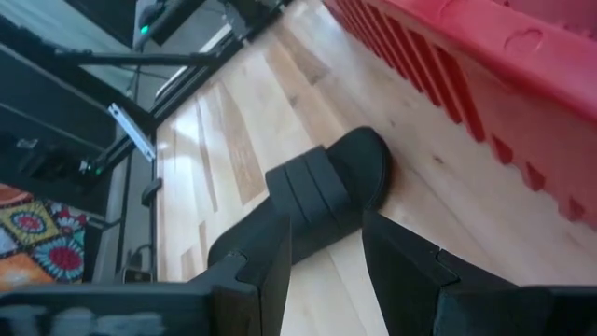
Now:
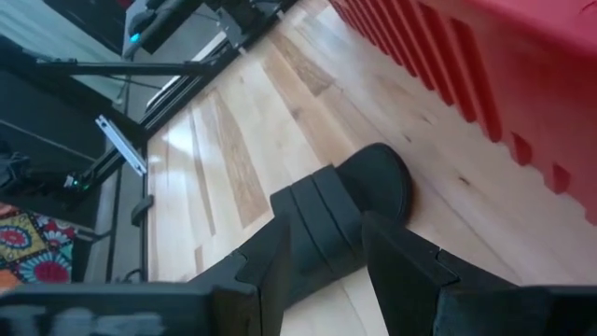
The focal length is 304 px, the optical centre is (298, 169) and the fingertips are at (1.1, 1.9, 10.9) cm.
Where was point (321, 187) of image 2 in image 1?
[312, 166]
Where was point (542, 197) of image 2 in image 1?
[509, 182]
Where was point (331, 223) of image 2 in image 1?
[319, 198]
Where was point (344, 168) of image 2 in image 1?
[333, 149]
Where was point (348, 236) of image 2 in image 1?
[334, 210]
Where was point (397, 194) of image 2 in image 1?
[378, 171]
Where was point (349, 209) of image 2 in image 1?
[335, 186]
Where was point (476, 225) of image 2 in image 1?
[446, 199]
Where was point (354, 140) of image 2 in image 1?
[343, 124]
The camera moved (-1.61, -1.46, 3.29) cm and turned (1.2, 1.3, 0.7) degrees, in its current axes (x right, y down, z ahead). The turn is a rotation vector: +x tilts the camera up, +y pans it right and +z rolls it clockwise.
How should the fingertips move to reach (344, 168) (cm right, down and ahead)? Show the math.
Match in image 1: (333, 149)
Lens distortion: small
With the camera's turn undone = (333, 149) rotated by (-1.2, -1.3, -0.7) degrees = (326, 155)
Shift in x = 326 - 344 = -18 px
Pixels from centre = 326 - 298 = 28 px
Depth = (focal length * move right - pixels from centre * move ahead) / shift = (304 * (-1.61) - 28 * 3.29) / (-18) = (-489.44 - 92.12) / (-18) = -581.56 / (-18) = 32.3 cm
Right of the camera = (x - centre x) * depth / focal length = (344 - 298) * 32.3 / 304 = 4.9 cm
Down from the camera = (y - centre y) * depth / focal length = (168 - 169) * 32.3 / 304 = -0.1 cm
Offset = (right, down, depth) - fingertips = (4.9, -0.1, 32.3) - (1.1, 1.9, 10.9) = (3.8, -2.0, 21.4) cm
Between the fingers? no
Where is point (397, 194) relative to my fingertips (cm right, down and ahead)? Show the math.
Match in image 1: (378, 171)
Lens distortion: small
With the camera's turn undone = (378, 171) rotated by (-1.2, -1.3, -0.7) degrees = (371, 176)
Shift in x = 371 - 397 = -26 px
Pixels from centre = 371 - 298 = 73 px
Depth = (focal length * move right - pixels from centre * move ahead) / shift = (304 * (-1.61) - 73 * 3.29) / (-26) = (-489.44 - 240.17) / (-26) = -729.61 / (-26) = 28.1 cm
Right of the camera = (x - centre x) * depth / focal length = (397 - 298) * 28.1 / 304 = 9.2 cm
Down from the camera = (y - centre y) * depth / focal length = (194 - 169) * 28.1 / 304 = 2.3 cm
Offset = (right, down, depth) - fingertips = (9.2, 2.3, 28.1) - (1.1, 1.9, 10.9) = (8.1, 0.4, 17.2) cm
Between the fingers? no
